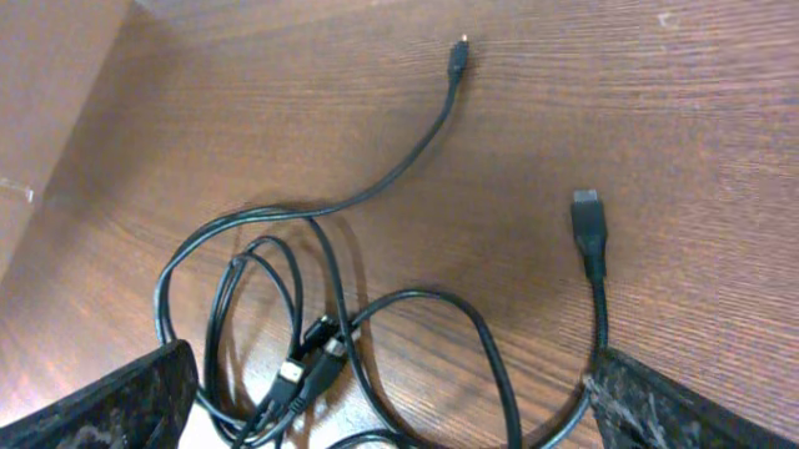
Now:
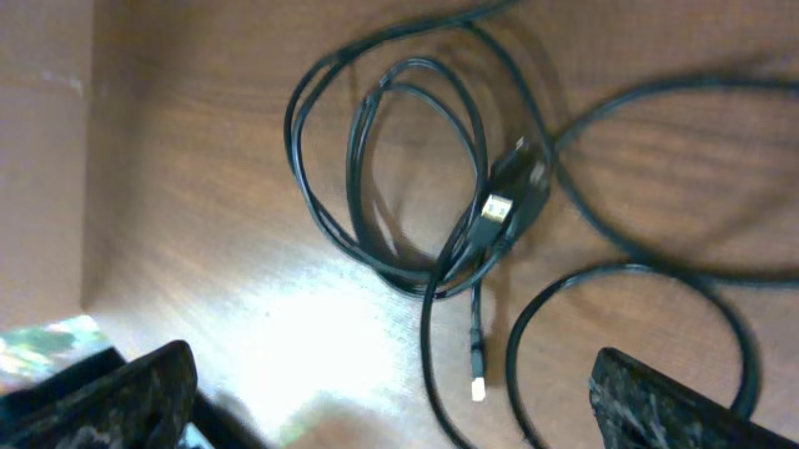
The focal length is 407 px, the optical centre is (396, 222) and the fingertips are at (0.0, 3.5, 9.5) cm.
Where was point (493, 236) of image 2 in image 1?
[289, 395]
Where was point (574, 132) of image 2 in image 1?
[366, 316]
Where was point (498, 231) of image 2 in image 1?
[293, 391]
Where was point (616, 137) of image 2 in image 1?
[391, 326]
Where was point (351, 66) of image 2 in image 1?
[236, 230]
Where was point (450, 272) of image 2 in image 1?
[260, 423]
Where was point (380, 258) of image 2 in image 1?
[214, 406]
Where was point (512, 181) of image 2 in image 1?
[310, 350]
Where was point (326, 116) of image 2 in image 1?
[211, 265]
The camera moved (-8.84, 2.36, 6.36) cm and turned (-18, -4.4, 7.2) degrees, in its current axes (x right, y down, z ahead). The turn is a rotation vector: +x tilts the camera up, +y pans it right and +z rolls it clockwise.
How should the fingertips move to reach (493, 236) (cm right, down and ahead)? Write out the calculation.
Match in image 1: (289, 395)
Lens distortion: small
Without the rotation = (289, 395) rotated by (18, 4.4, -7.2) degrees = (342, 265)
Parallax in x = 342 - 493 = -151 px
Pixels from centre = 342 - 396 = -54 px
Depth = (focal length * move right - pixels from centre * move ahead) / parallax = (407 * (-8.84) - (-54) * 6.36) / (-151) = (-3597.88 - (-343.44)) / (-151) = -3254.44 / (-151) = 21.6 cm
Right of the camera = (x - centre x) * depth / focal length = (493 - 396) * 21.6 / 407 = 5.1 cm
Down from the camera = (y - centre y) * depth / focal length = (236 - 222) * 21.6 / 407 = 0.7 cm
From the fingertips = (right, down, depth) - fingertips = (5.1, 0.7, 21.6) - (0.0, 3.5, 9.5) = (5.1, -2.8, 12.1) cm
Between the fingers? no
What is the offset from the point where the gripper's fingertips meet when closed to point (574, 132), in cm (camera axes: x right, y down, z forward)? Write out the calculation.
Match in image 1: (366, 316)
Lens distortion: small
Without the rotation = (366, 316) rotated by (18, 4.4, -7.2) degrees = (402, 188)
Parallax in x = 402 - 574 = -172 px
Pixels from centre = 402 - 396 = 6 px
Depth = (focal length * move right - pixels from centre * move ahead) / parallax = (407 * (-8.84) - 6 * 6.36) / (-172) = (-3597.88 - 38.16) / (-172) = -3636.04 / (-172) = 21.1 cm
Right of the camera = (x - centre x) * depth / focal length = (574 - 396) * 21.1 / 407 = 9.2 cm
Down from the camera = (y - centre y) * depth / focal length = (132 - 222) * 21.1 / 407 = -4.7 cm
From the fingertips = (right, down, depth) - fingertips = (9.2, -4.7, 21.1) - (0.0, 3.5, 9.5) = (9.2, -8.2, 11.6) cm
Between the fingers? no
